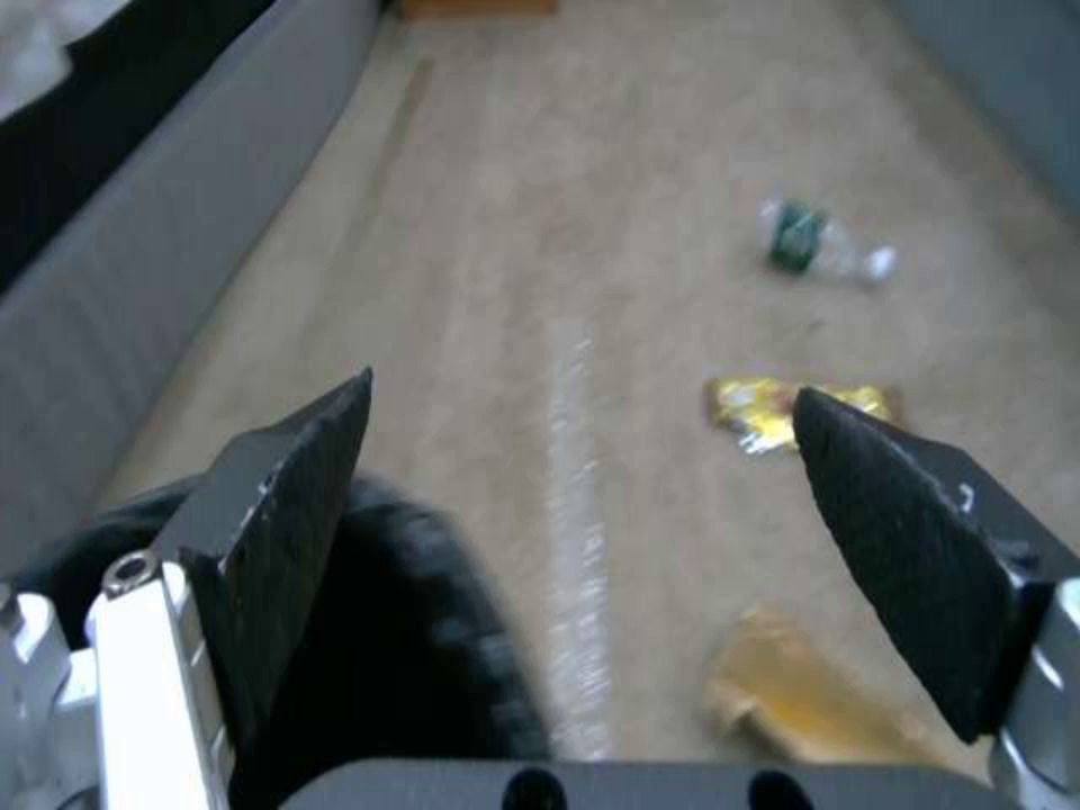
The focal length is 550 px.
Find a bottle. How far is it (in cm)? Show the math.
Pixel: (804, 240)
Opposite edges: (759, 224), (891, 270)
Span in pixels = √((891 - 759)² + (270 - 224)²) = 140 px
Physical span ≈ 19.1 cm
Distance from the camera = focal length × physical span / span in pixels = 550 × 19.1 / 140 = 75.0 cm
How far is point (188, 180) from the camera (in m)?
0.72
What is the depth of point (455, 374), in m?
0.69
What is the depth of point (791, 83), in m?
1.11
